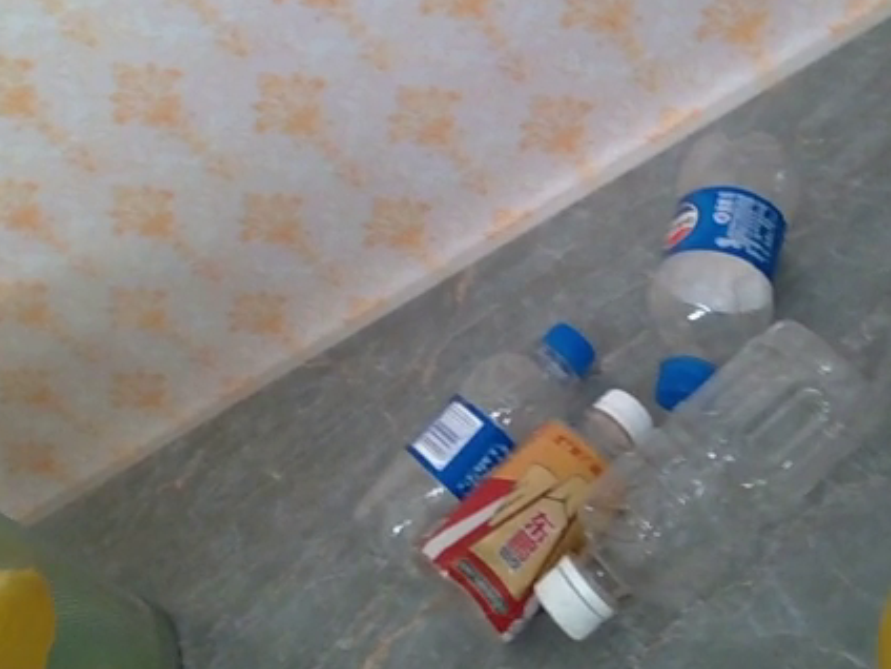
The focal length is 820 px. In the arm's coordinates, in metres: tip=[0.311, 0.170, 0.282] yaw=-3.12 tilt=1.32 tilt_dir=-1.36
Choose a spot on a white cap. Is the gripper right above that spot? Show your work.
White cap: at (568, 594)
Spot straight below the gripper: below the picture
Offset right in the picture ≈ -0.102 m
Offset up in the picture ≈ 0.121 m
Picture right, in the arm's axes = (cos(yaw), sin(yaw)) = (cos(-3.12), sin(-3.12)) = (-1.000, -0.022)
Picture up, in the arm's axes = (-sin(yaw), cos(yaw)) = (0.022, -1.000)
Move = offset right · picture right + offset up · picture up = -0.102 · (-1.000, -0.022) + 0.121 · (0.022, -1.000) = (0.105, -0.119) m
Target = tip + move = (0.311, 0.170) + (0.105, -0.119) = (0.416, 0.051) m
Distance to move = √(0.105² + (-0.119)²) = 0.159 m
Lined up (within 0.02 m)? 0.159 ≥ 0.02, so no
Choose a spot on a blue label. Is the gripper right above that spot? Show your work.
Blue label: at (721, 217)
Spot straight below the gripper: below the picture
Offset right in the picture ≈ 0.008 m
Offset up in the picture ≈ 0.285 m
Picture right, in the arm's axes = (cos(yaw), sin(yaw)) = (cos(-3.12), sin(-3.12)) = (-1.000, -0.022)
Picture up, in the arm's axes = (-sin(yaw), cos(yaw)) = (0.022, -1.000)
Move = offset right · picture right + offset up · picture up = 0.008 · (-1.000, -0.022) + 0.285 · (0.022, -1.000) = (-0.002, -0.285) m
Target = tip + move = (0.311, 0.170) + (-0.002, -0.285) = (0.309, -0.115) m
Distance to move = √((-0.002)² + (-0.285)²) = 0.285 m
Lined up (within 0.02 m)? 0.285 ≥ 0.02, so no
